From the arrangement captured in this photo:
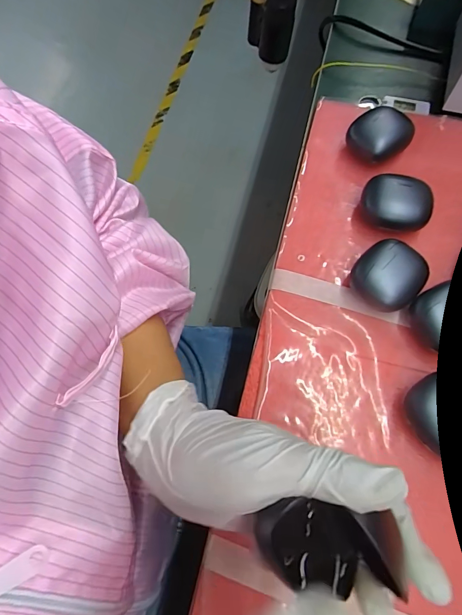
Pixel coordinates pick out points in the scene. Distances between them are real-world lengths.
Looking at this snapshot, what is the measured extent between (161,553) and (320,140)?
40.0 cm

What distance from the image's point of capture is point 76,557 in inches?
6.52

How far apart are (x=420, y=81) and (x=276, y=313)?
0.32m

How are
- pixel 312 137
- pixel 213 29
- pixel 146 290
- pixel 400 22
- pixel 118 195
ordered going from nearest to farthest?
pixel 146 290 → pixel 118 195 → pixel 312 137 → pixel 400 22 → pixel 213 29

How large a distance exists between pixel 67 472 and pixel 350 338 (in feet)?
0.70

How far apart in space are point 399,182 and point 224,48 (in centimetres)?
156.3

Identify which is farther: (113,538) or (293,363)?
(293,363)

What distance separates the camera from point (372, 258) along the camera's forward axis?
0.920ft

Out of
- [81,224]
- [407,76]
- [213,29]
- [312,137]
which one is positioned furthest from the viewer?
[213,29]

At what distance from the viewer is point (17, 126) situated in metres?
0.13

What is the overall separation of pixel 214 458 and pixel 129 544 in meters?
0.07

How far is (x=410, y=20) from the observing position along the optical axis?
17.21 inches

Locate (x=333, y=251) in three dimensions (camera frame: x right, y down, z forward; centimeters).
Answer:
(8.8, -4.9, 31.3)

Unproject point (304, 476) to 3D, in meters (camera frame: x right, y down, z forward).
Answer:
(0.030, 0.069, 0.147)

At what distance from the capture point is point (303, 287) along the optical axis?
30.5 centimetres

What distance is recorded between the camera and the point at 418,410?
24.5 centimetres

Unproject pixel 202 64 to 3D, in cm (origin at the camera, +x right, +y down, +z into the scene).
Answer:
(-12.4, -105.0, 156.1)

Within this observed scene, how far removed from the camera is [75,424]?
0.17 meters

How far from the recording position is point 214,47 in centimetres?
153.7

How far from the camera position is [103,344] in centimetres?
16.8

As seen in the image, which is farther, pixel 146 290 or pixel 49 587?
pixel 146 290

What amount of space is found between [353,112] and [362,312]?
217 mm

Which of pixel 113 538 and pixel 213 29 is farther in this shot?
pixel 213 29
